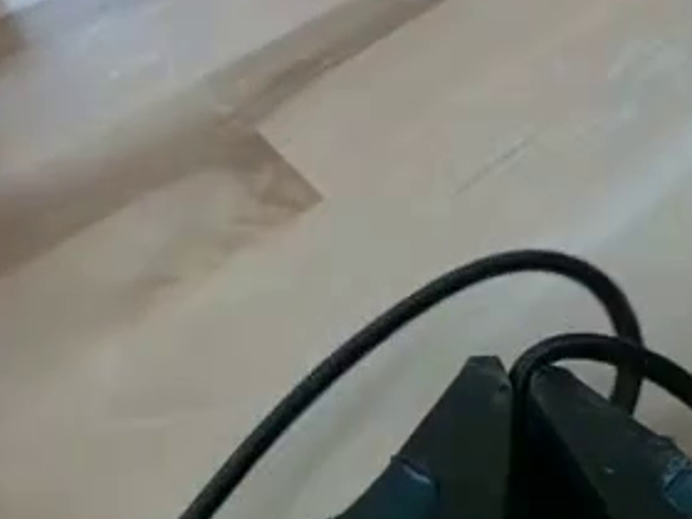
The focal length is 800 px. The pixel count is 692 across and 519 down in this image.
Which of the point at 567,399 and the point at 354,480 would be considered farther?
the point at 354,480

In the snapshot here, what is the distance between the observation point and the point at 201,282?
14.5cm

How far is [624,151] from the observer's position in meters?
0.170

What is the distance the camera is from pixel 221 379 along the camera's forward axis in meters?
0.137

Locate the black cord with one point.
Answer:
[628,349]

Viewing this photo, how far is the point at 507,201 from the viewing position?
162 millimetres

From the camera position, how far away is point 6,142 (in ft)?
0.539

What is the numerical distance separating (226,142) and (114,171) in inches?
0.87

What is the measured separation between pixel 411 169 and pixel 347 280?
31 mm

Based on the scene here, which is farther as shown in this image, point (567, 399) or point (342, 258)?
point (342, 258)

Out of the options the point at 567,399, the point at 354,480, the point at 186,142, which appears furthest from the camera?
the point at 186,142

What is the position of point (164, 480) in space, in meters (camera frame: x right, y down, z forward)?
(-0.028, 0.034, 0.127)

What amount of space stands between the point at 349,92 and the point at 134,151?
0.047 meters

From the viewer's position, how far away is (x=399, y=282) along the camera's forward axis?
150mm

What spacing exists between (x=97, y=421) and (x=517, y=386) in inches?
2.83

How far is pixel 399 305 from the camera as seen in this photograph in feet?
0.476

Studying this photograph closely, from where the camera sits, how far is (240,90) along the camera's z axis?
0.564 ft

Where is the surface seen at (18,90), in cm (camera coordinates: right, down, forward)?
(-6.8, -3.5, 17.3)
